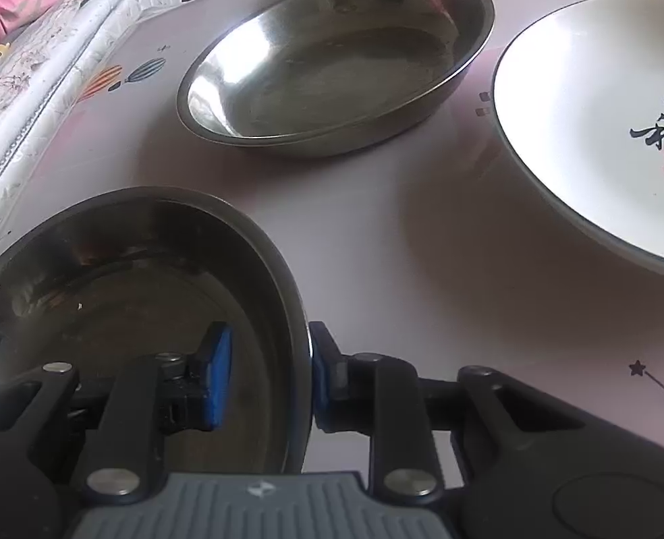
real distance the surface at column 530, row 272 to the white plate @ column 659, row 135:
92 mm
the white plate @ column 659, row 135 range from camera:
184 mm
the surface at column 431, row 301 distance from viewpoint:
186 mm
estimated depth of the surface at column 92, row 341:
177 mm
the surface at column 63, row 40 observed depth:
574 mm
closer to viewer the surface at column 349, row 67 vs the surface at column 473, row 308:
The surface at column 473, row 308
